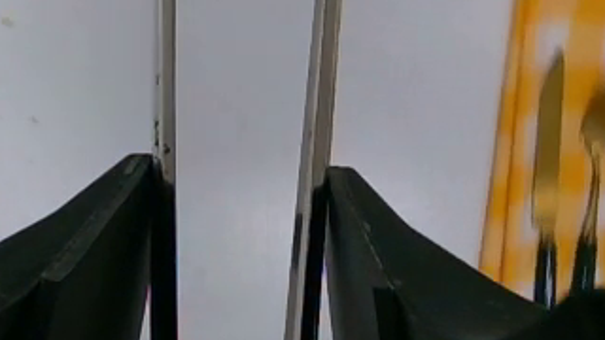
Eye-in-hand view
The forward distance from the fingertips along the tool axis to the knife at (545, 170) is 155 mm.
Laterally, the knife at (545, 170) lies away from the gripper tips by 165 mm right.
